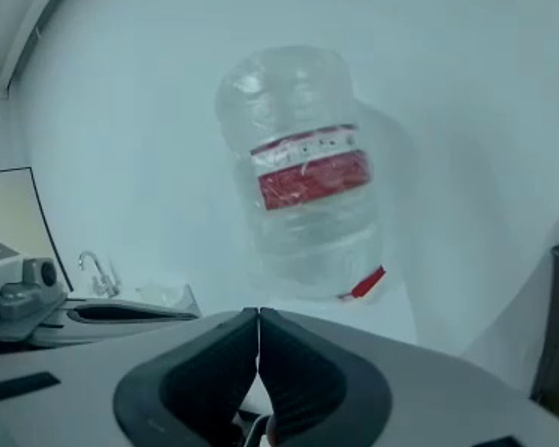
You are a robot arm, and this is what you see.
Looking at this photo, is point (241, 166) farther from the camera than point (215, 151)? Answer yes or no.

no

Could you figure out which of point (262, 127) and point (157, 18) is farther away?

point (157, 18)

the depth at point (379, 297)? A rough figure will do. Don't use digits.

forty centimetres

